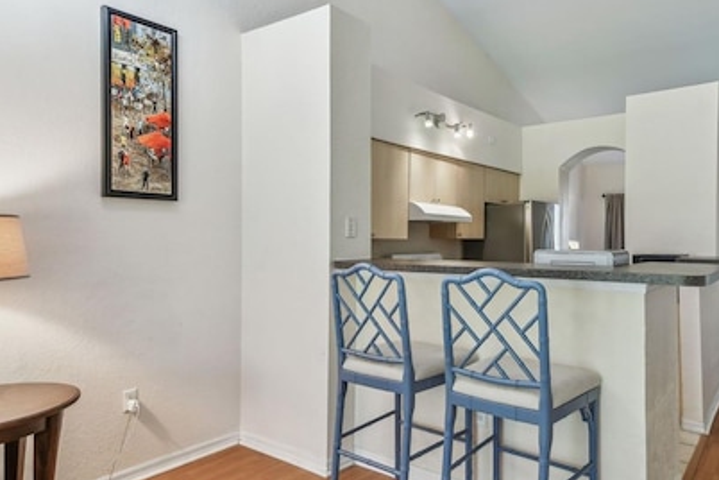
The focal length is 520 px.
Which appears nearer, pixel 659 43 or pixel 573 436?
pixel 573 436

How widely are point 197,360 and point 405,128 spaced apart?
2.22 metres

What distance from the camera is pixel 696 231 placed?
363 cm

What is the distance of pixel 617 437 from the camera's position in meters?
2.03

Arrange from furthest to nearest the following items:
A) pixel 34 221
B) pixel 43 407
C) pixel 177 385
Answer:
pixel 177 385
pixel 34 221
pixel 43 407

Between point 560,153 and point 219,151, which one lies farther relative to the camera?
point 560,153

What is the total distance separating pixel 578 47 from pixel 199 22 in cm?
371

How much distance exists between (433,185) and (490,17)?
6.56 feet

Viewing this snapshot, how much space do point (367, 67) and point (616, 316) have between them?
2.09 meters

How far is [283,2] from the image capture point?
367 cm

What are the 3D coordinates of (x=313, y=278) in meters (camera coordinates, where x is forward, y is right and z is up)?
(3.03, -0.24, -0.22)

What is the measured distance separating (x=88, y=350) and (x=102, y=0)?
176cm

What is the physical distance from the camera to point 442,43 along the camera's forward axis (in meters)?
5.04

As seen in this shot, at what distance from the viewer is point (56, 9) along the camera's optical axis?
2724 mm

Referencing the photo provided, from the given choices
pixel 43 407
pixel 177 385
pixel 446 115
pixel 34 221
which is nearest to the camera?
pixel 43 407

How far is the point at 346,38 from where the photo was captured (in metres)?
3.05

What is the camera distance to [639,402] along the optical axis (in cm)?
197

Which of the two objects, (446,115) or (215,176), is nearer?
(215,176)

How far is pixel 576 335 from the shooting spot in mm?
2140

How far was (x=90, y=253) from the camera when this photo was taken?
2.88 meters

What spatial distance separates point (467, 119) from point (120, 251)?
10.1 ft

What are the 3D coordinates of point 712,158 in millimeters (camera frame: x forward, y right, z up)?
(3527, 2650, 611)

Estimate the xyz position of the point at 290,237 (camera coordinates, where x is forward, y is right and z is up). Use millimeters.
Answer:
(3172, -381, 18)
